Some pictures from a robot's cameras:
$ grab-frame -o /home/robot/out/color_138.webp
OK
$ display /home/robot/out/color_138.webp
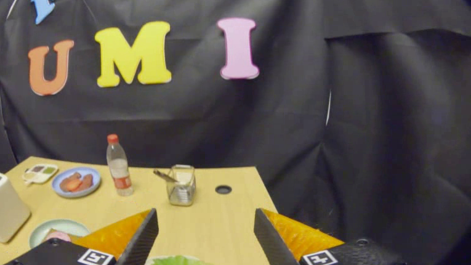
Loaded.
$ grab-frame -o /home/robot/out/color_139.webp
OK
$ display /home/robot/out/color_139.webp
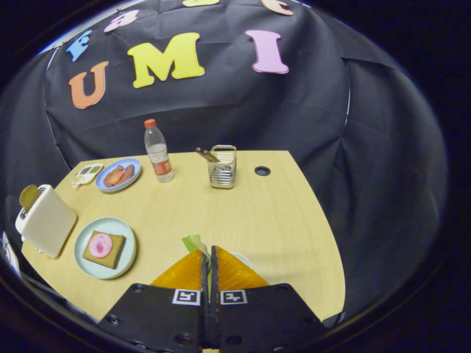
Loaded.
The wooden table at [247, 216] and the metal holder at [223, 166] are 0.163 meters apart.
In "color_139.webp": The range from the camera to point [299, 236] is 0.329 meters.
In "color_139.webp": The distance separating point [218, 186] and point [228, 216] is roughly 0.119 meters.
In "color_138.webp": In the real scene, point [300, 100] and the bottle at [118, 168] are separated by 0.791 meters, point to point.
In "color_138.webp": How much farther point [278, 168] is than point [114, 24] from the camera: 0.353 meters.
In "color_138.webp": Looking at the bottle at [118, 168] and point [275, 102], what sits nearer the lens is the bottle at [118, 168].
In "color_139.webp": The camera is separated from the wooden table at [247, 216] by 0.386 meters.
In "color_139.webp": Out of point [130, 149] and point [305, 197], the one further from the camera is point [130, 149].
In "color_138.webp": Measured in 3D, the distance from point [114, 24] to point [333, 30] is 0.969 meters.
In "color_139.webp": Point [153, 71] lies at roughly 0.494 meters from the camera.
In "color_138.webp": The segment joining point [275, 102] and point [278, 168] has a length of 0.374 meters.
